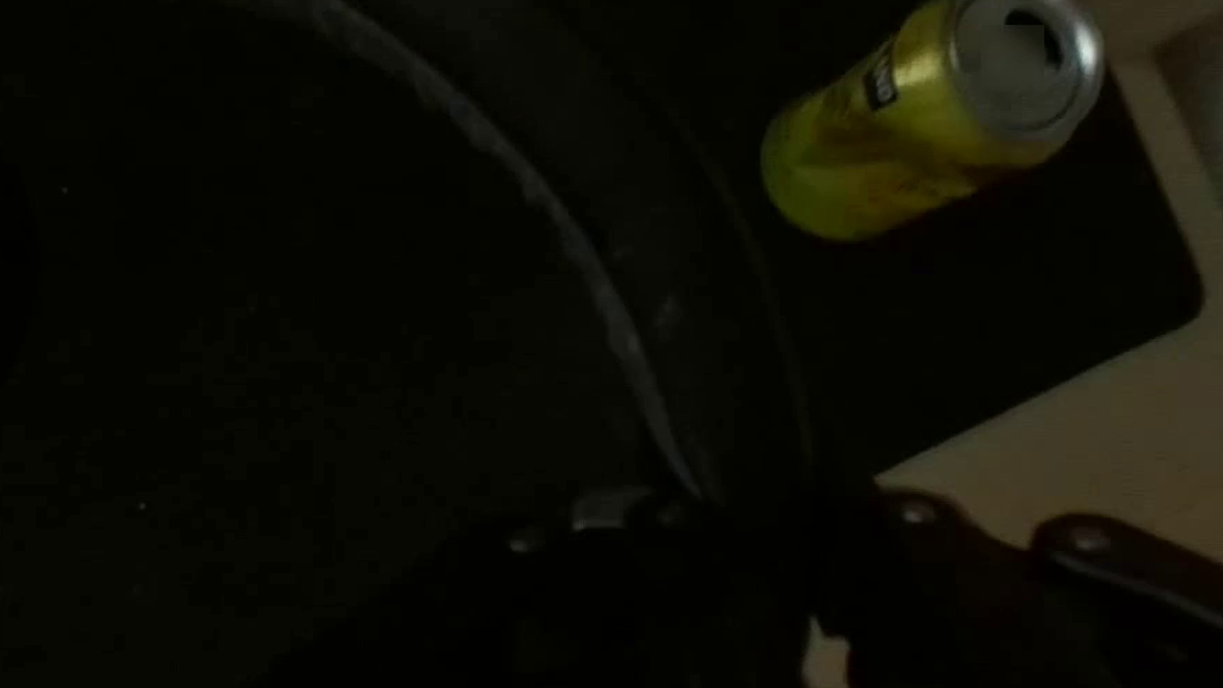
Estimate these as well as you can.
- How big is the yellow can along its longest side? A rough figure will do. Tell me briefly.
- About 5in.
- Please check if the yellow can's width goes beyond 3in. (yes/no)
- No.
